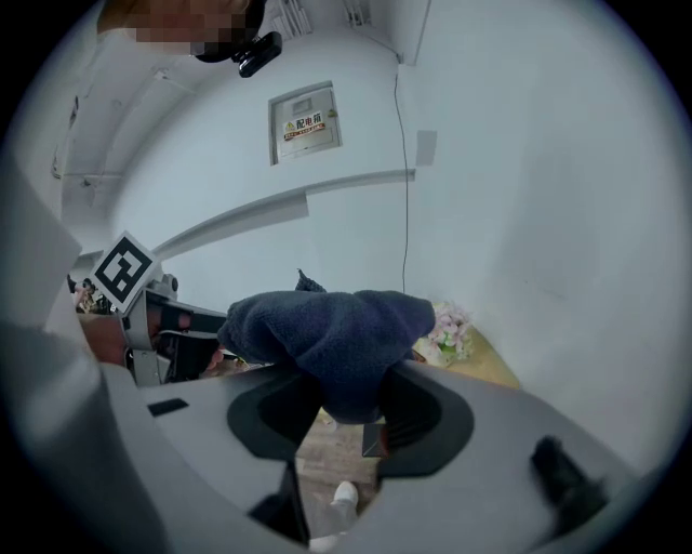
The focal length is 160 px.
Q: How far is pixel (241, 303) from where the picture was taken?
A: That's 94 millimetres.
Q: How far is pixel (452, 319) from where the picture was taken?
A: That's 400 millimetres.
Q: How far is pixel (434, 234) from where the picture was taken?
A: That's 893 millimetres.
Q: How far is pixel (333, 277) from where the picture was taken?
A: That's 1048 millimetres.
Q: How far is pixel (421, 331) from where the picture was taken?
A: That's 95 millimetres.
Q: How far is pixel (426, 352) from where the picture was taken?
A: That's 435 millimetres.
